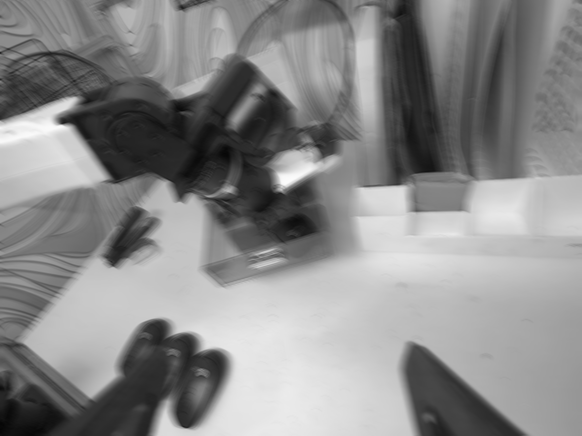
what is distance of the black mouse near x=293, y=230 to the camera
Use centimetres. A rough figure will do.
39
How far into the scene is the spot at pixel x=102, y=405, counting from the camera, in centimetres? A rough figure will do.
7
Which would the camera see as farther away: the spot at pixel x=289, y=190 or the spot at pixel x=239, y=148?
spot at pixel x=289, y=190
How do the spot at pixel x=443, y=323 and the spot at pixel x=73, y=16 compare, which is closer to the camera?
spot at pixel x=443, y=323
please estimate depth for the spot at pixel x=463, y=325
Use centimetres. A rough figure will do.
35
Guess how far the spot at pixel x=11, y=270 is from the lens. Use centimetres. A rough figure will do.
60
